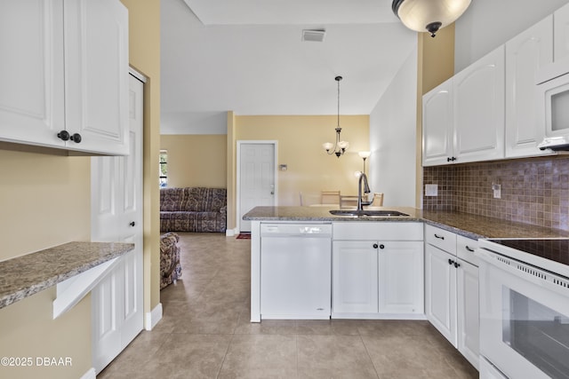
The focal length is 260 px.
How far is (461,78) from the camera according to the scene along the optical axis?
2.15m

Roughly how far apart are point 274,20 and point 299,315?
3262 millimetres

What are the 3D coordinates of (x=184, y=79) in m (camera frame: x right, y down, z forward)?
(-1.75, -1.93, 4.64)

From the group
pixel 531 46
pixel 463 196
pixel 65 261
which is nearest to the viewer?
pixel 65 261

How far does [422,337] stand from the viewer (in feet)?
6.63

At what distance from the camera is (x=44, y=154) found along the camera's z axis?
1199mm

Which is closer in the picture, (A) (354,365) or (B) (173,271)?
(A) (354,365)

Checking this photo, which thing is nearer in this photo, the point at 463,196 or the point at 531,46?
the point at 531,46

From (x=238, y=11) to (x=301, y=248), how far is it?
9.04 feet

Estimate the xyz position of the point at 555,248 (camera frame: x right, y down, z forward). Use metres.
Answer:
(1.24, 0.27, 1.21)

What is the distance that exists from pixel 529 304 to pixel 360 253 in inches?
45.4

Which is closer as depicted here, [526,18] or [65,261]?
[65,261]

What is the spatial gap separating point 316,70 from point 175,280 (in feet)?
12.3

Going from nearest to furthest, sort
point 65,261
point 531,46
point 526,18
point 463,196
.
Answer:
point 65,261 → point 531,46 → point 526,18 → point 463,196

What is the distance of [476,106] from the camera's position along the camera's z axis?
200 cm

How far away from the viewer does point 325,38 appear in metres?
3.61

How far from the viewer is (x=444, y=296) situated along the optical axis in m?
1.89

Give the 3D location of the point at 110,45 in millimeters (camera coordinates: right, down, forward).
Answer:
(-801, -664, 1221)

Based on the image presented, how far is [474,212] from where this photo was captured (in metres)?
2.47

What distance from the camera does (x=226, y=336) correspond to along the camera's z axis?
2.04 metres

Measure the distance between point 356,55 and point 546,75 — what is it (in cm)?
301

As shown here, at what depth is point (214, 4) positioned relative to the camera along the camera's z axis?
2.93 m

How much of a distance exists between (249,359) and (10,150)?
1.72 m
